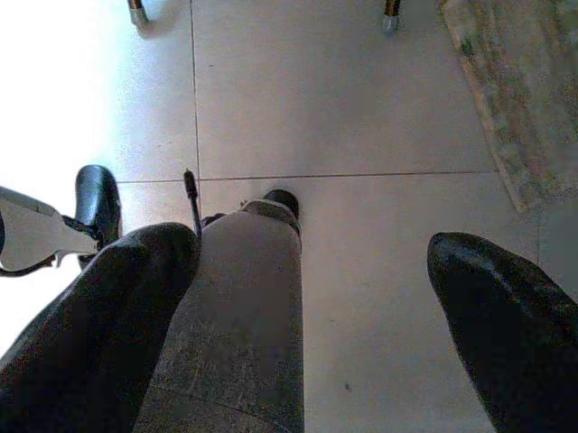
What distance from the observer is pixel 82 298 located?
0.206 ft

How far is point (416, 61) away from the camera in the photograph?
22.40 inches

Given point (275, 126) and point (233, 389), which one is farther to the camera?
point (275, 126)

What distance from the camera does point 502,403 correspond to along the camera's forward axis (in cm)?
7.2

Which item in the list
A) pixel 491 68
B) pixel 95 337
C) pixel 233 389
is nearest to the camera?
pixel 95 337

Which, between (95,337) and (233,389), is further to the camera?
(233,389)

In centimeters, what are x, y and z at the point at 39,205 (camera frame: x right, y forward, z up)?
(-32.3, 47.1, 0.9)

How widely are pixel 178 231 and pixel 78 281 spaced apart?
3.0 centimetres

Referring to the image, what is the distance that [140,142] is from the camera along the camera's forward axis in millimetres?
588

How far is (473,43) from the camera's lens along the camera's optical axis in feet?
1.863

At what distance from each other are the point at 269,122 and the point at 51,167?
14.38 inches

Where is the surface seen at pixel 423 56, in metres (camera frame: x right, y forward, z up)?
(0.208, 0.568, 0.243)

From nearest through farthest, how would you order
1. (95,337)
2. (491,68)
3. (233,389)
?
(95,337), (233,389), (491,68)

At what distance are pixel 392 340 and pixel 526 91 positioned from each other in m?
0.452

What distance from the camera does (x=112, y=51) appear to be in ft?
1.892

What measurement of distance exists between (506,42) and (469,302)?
63.2 centimetres

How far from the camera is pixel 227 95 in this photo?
575 mm

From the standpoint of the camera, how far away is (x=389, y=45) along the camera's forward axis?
1.853 ft

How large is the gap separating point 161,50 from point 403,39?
14.89 inches

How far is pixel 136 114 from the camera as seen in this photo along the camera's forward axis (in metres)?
0.584

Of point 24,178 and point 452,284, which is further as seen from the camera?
point 24,178

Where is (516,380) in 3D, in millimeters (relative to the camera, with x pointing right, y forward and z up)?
(42, 68, -31)

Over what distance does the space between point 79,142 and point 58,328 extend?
2.064 ft
